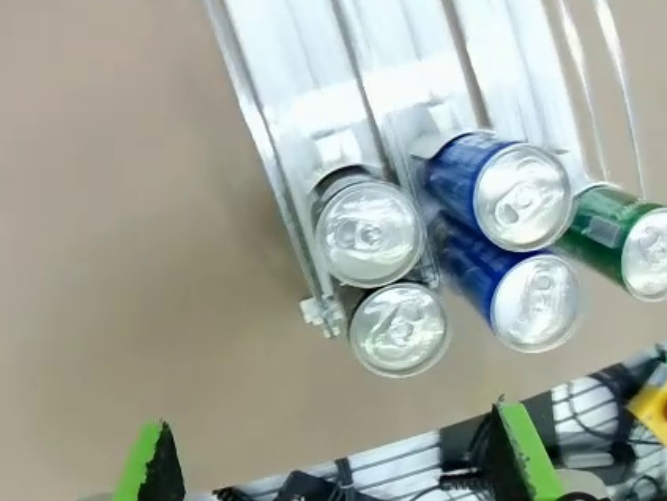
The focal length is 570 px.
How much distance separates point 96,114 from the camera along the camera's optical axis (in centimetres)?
36.3

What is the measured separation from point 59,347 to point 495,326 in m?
0.32

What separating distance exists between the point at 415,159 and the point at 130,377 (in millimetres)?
267

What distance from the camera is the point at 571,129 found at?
39.5 centimetres

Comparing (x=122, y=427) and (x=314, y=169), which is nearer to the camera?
(x=314, y=169)

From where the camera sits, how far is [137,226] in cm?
38.6

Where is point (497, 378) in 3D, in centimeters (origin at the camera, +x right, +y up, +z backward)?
(13.5, -10.3, -44.6)

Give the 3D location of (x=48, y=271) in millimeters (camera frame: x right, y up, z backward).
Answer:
(-211, -15, -387)

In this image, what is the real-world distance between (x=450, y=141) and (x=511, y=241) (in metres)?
0.09

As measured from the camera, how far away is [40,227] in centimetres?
37.8

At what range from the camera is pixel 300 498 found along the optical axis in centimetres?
61.5

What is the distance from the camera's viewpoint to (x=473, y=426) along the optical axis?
61.2 centimetres

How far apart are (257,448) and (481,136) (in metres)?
0.30

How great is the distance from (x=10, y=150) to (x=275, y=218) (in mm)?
201

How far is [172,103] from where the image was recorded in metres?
0.37

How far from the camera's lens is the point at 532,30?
0.38m

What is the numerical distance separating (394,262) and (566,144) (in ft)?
0.67

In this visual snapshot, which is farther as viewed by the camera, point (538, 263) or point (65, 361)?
point (65, 361)

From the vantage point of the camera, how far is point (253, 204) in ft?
1.28

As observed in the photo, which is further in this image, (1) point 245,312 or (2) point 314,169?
(1) point 245,312

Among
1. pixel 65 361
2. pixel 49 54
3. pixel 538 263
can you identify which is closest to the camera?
pixel 538 263

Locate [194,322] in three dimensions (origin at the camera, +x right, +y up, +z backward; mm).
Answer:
(-102, -53, -408)

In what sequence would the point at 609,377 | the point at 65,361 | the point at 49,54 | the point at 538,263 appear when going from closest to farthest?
1. the point at 538,263
2. the point at 49,54
3. the point at 65,361
4. the point at 609,377
